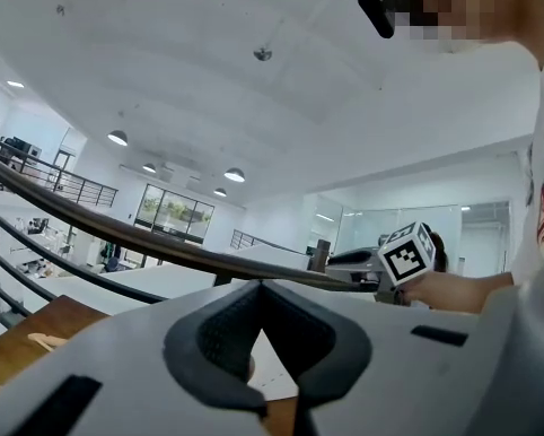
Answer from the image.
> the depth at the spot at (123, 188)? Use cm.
516.5cm
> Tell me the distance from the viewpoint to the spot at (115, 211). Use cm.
511.3cm
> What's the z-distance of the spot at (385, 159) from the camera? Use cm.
180.9cm
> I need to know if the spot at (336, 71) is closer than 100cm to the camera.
no
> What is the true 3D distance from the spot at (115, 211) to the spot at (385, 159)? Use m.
8.103m
